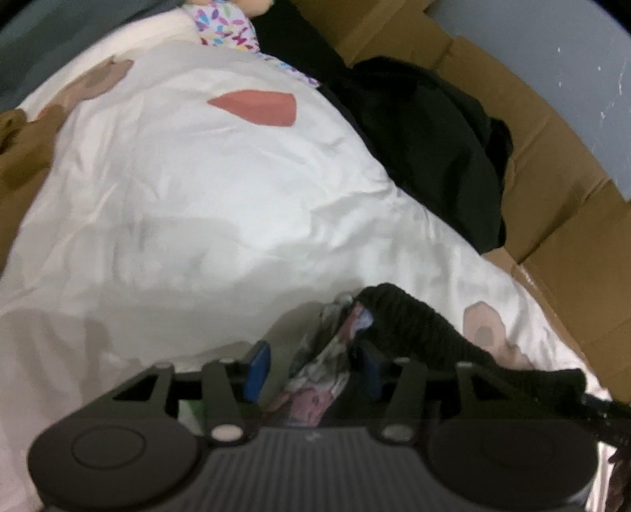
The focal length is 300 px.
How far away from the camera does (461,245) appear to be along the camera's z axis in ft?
0.977

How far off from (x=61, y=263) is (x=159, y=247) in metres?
0.077

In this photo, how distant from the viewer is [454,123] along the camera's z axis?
270 millimetres

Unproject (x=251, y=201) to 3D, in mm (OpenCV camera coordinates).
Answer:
(-45, -56, 205)

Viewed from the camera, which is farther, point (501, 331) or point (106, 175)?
point (501, 331)

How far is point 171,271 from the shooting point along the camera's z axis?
172 mm

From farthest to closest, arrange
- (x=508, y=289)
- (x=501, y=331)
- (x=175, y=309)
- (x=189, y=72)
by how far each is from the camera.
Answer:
1. (x=508, y=289)
2. (x=501, y=331)
3. (x=189, y=72)
4. (x=175, y=309)

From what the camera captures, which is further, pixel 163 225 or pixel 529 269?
pixel 529 269

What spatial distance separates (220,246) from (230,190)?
0.137 feet

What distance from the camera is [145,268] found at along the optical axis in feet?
0.543

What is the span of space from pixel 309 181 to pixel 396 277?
11.0cm

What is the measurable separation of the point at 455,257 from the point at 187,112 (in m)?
0.291

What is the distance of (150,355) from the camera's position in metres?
0.146

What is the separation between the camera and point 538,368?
25.3 centimetres

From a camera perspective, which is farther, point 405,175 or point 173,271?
point 405,175

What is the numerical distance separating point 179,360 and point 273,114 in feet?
0.692

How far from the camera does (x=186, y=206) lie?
181mm

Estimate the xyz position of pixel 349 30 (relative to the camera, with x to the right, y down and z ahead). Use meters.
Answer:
(0.055, -0.368, 0.315)

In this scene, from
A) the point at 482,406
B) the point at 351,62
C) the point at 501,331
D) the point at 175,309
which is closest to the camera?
the point at 482,406

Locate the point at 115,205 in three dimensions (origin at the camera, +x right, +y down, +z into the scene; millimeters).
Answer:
(-138, -50, 167)

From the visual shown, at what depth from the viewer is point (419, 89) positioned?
0.837 ft

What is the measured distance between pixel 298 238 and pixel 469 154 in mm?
231

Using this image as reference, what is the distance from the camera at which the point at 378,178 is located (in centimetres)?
29.6
